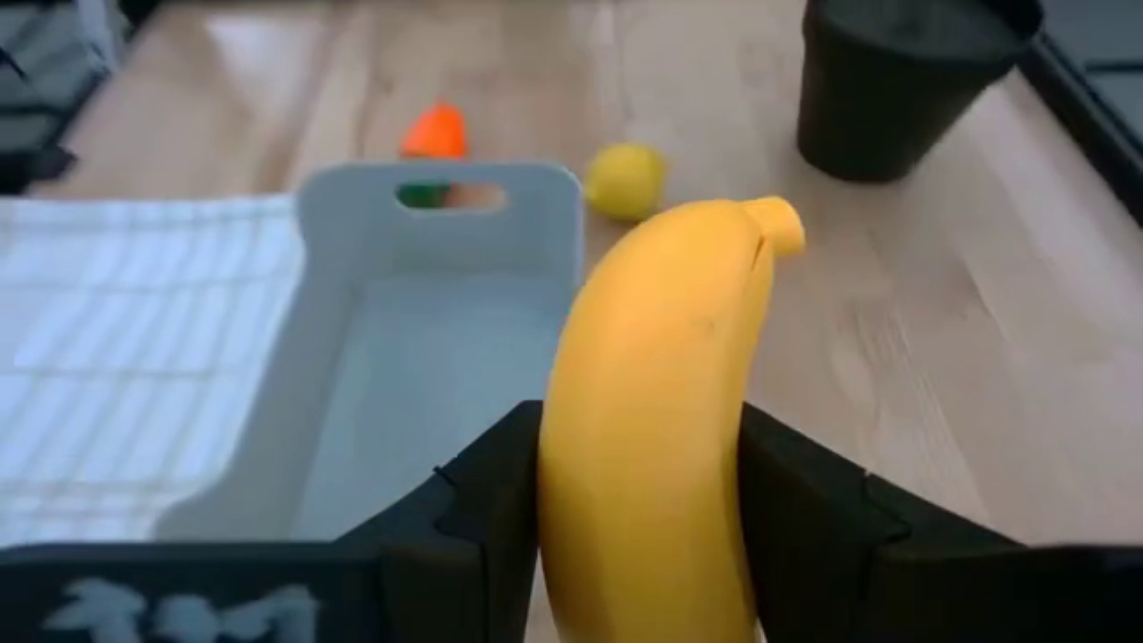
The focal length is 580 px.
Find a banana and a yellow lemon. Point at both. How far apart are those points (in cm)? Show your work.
Banana: at (640, 534), depth: about 7.1 cm
Yellow lemon: at (629, 167), depth: about 33.3 cm
Offset in the image plane: about 11.9 cm
Depth offset = 33.3 - 7.1 = 26.2 cm
Distance = sqrt(offset in the image plane^2 + depth offset^2) = sqrt(11.9^2 + 26.2^2) = 28.8 cm
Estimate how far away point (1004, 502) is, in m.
0.252
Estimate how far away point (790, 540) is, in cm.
7.5
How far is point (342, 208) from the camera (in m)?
0.278
